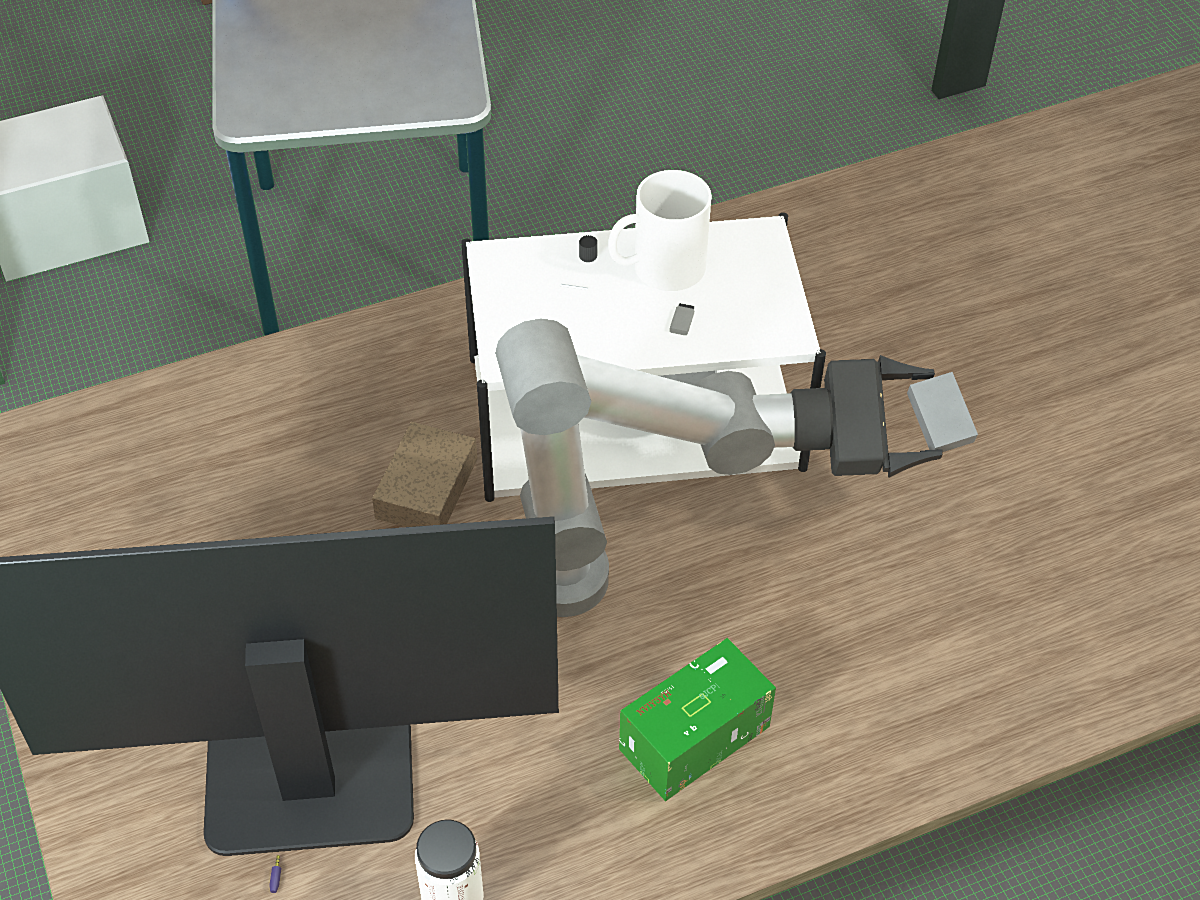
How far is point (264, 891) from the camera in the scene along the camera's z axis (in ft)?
6.01

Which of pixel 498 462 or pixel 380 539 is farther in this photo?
pixel 498 462

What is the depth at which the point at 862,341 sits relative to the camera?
2.32 m

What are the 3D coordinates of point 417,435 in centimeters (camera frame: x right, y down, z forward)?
(-22.2, -1.8, 216.0)

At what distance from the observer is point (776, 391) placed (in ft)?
7.37

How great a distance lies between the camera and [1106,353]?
2.31 m

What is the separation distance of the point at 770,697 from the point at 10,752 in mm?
1282

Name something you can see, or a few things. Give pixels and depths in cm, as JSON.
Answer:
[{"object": "jar", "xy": [448, 862], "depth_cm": 172.0}, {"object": "plug", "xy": [275, 876], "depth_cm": 183.3}]

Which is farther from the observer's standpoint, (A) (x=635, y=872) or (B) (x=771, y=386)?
(B) (x=771, y=386)

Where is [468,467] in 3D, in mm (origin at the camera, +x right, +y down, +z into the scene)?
(-160, 21, 2159)

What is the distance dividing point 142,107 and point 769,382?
5.863 feet

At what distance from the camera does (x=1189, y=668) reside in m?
2.01

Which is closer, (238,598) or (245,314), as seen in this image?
(238,598)

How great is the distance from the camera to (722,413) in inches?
76.69

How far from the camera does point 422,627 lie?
5.585 feet

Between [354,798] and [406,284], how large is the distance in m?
1.49

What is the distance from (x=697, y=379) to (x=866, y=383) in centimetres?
30.4

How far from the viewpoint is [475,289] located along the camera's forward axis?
207.9 cm
